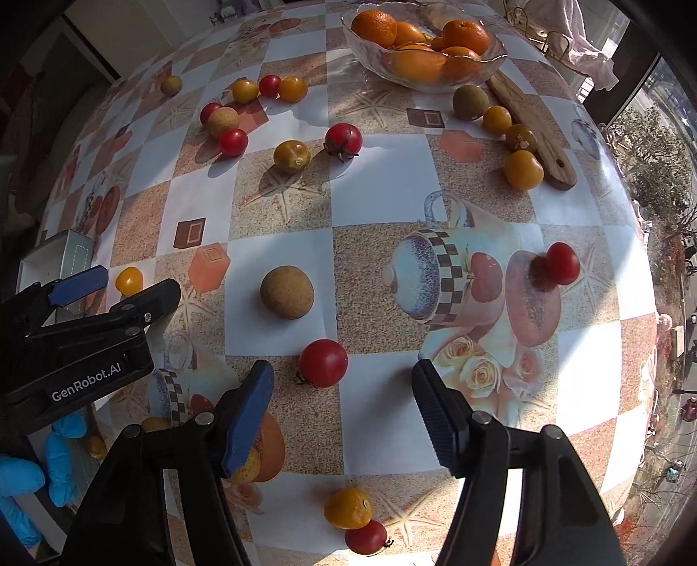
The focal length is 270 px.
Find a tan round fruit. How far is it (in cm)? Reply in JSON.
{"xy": [287, 291], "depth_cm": 11.6}
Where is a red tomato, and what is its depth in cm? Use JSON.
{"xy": [323, 363], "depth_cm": 11.2}
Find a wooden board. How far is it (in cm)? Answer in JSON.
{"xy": [533, 130], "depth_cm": 12.7}
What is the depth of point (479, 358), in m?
0.120
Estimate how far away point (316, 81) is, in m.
0.164
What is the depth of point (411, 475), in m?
0.114
